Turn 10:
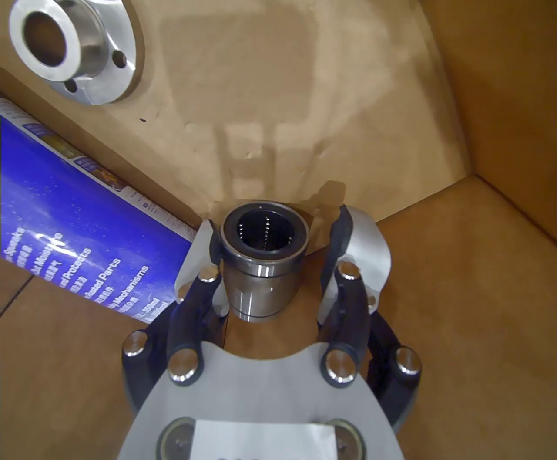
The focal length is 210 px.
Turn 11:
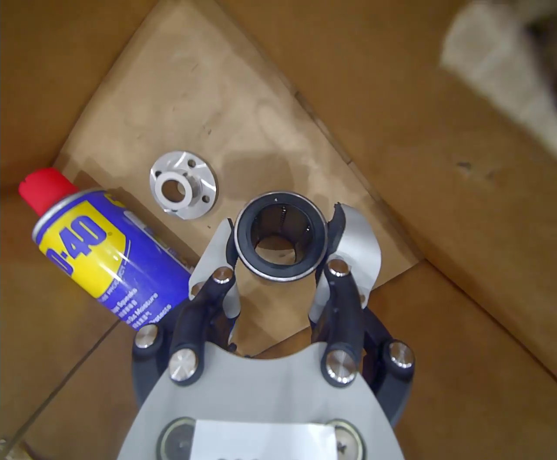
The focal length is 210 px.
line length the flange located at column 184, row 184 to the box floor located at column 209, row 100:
7 centimetres
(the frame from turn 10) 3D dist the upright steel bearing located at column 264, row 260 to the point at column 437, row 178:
12 centimetres
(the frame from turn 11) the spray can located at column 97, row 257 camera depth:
14 centimetres
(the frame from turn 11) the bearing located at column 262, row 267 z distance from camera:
10 centimetres
